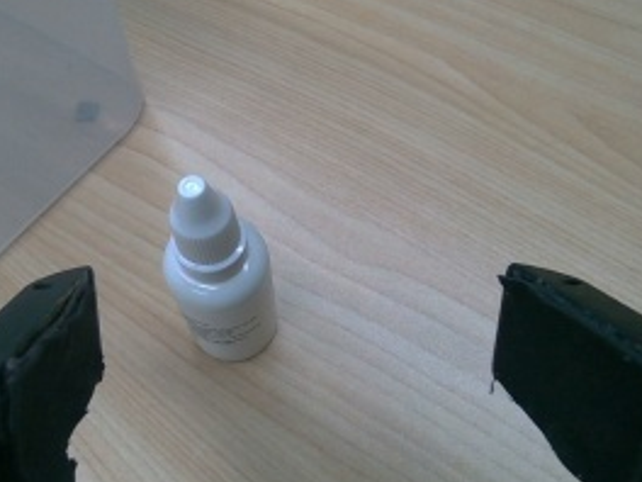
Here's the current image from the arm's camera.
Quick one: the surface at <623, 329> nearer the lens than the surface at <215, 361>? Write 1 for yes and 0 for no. 1
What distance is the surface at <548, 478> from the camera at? 169 mm.
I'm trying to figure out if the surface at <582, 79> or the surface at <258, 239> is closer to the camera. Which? The surface at <258, 239>.
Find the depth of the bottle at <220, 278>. 137 mm.
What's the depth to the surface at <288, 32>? 268 mm.
